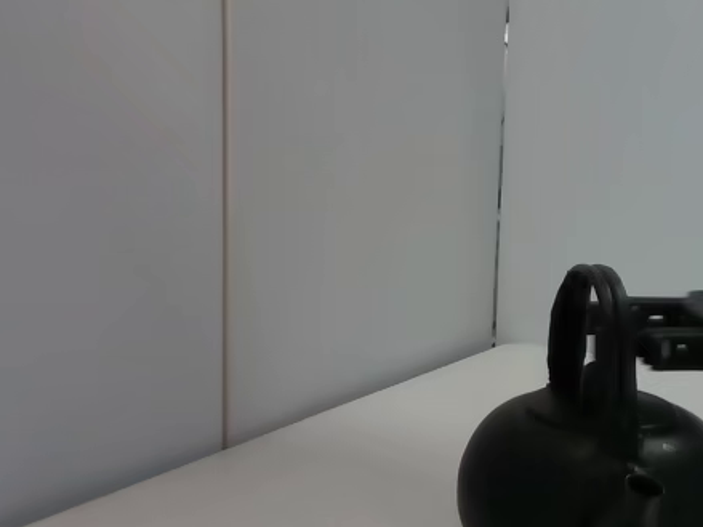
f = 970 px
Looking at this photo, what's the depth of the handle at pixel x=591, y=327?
approx. 461 mm
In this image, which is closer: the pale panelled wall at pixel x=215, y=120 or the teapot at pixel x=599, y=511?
the teapot
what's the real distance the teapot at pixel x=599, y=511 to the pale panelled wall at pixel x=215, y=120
approx. 360 mm
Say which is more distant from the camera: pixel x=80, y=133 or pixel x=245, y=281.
pixel x=245, y=281
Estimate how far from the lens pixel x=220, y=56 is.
approx. 639 mm
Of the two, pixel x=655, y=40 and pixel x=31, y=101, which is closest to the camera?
pixel x=31, y=101
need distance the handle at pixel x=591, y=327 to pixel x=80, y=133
approx. 301 mm
